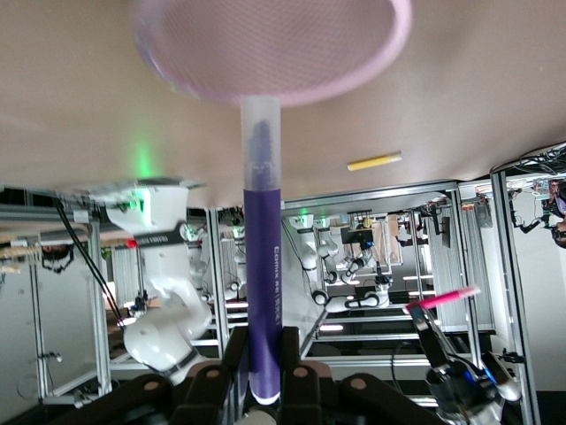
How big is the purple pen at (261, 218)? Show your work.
True span ≈ 12.9 cm
Edges: (260, 95), (263, 404)
Span in the image = √((263 - 260)² + (404 - 95)²) = 309 px
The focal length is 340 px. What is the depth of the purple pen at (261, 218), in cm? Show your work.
Depth = focal length × true span / span in the image = 340 × 12.9 / 309 = 14.2 cm
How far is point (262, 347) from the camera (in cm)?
14.5
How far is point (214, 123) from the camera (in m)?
0.43
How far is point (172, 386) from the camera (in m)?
0.12
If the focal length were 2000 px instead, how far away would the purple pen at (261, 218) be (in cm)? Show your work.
Depth = focal length × true span / span in the image = 2000 × 12.9 / 309 = 83.5 cm
